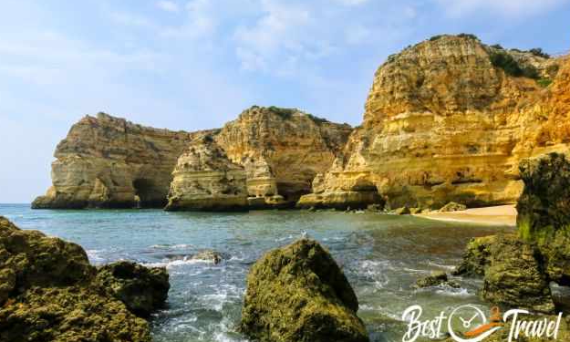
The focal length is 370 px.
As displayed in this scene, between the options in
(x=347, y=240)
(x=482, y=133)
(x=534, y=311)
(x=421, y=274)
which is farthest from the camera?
(x=482, y=133)

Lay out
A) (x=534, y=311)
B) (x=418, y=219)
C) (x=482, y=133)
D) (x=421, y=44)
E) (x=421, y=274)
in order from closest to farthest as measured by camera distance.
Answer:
(x=534, y=311) → (x=421, y=274) → (x=418, y=219) → (x=482, y=133) → (x=421, y=44)

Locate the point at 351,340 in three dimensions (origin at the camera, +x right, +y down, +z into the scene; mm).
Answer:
(882, 2246, 4867)

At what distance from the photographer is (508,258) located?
23.9ft

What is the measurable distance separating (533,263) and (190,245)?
12.9 metres

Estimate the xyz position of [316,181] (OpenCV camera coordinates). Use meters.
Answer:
(4.68, 1.52, 55.46)

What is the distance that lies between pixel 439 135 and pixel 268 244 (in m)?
24.1

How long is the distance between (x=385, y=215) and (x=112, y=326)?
1198 inches

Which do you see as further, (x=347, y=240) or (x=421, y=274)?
(x=347, y=240)

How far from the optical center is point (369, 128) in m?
44.5

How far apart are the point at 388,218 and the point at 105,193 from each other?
4577 centimetres

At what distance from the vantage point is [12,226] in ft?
16.4

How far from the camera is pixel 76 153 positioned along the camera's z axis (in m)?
57.2

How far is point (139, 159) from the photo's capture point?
216 ft

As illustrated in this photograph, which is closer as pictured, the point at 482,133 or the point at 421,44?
the point at 482,133

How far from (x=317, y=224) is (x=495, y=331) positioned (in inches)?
883

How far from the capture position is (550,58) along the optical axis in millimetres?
40761

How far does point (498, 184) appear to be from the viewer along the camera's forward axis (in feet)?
101

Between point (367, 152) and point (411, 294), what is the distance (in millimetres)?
36413

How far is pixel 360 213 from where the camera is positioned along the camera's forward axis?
121 ft

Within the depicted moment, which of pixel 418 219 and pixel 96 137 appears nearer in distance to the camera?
pixel 418 219

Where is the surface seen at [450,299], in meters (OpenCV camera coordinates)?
(3.28, 2.54, 7.26)

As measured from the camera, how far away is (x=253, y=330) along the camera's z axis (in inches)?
222
